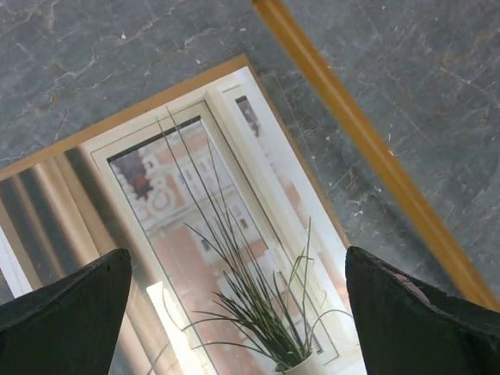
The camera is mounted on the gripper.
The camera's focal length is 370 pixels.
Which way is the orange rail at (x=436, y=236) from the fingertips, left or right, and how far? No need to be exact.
Approximately 20 cm right.
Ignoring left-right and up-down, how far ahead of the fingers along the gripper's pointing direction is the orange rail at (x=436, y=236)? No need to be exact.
13 cm more.
